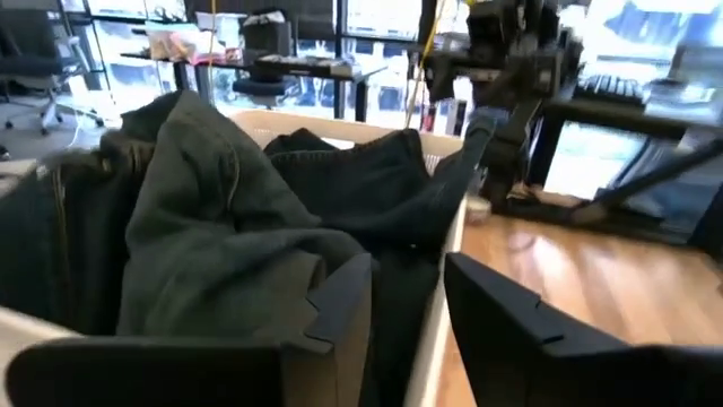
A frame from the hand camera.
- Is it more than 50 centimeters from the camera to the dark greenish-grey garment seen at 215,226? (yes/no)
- no
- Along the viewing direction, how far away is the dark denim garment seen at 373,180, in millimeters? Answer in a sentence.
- The depth of the dark denim garment seen at 373,180 is 403 millimeters.
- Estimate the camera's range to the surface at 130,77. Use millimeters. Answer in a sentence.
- The distance from the camera to the surface at 130,77 is 3534 millimeters.
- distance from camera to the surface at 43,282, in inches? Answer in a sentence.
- The surface at 43,282 sits 9.6 inches from the camera.
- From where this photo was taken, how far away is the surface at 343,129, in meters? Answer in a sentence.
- The distance from the camera to the surface at 343,129 is 0.486 meters.
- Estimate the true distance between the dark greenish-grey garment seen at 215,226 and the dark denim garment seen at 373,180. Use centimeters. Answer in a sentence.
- As the crow flies, the dark greenish-grey garment seen at 215,226 to the dark denim garment seen at 373,180 is 20.8 centimeters.
